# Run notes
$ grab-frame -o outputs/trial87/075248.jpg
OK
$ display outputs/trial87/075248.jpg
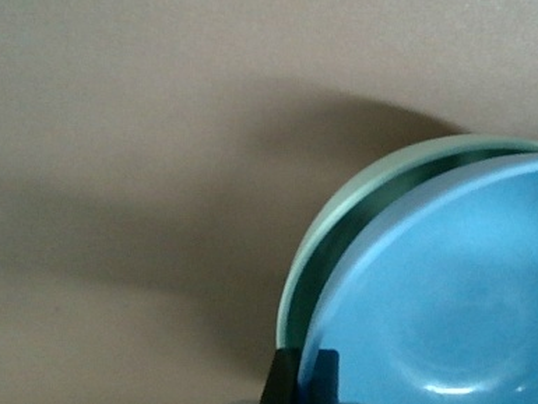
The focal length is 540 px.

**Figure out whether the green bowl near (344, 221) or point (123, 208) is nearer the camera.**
the green bowl near (344, 221)

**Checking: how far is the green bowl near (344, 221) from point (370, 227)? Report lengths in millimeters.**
37 mm

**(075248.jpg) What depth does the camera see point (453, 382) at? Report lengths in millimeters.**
188 mm

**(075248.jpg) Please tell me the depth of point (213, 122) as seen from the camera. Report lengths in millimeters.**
206 mm

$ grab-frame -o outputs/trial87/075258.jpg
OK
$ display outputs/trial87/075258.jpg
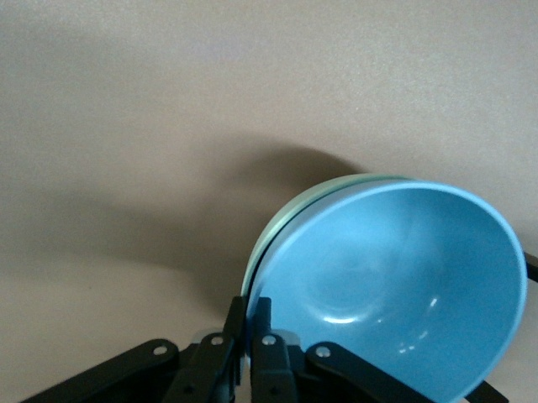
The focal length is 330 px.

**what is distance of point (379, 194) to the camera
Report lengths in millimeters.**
165 mm

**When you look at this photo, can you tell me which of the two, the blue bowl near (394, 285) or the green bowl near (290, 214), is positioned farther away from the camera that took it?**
the blue bowl

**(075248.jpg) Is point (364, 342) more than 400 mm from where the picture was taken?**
nope

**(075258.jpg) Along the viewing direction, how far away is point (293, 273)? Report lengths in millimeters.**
181 mm

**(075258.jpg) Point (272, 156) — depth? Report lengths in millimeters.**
193 mm

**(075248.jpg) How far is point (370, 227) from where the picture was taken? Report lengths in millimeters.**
141 mm

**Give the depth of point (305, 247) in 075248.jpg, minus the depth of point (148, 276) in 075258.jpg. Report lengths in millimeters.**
-40 mm

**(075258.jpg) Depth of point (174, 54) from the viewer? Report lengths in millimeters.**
168 mm

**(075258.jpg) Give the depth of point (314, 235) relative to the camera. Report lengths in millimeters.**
178 mm

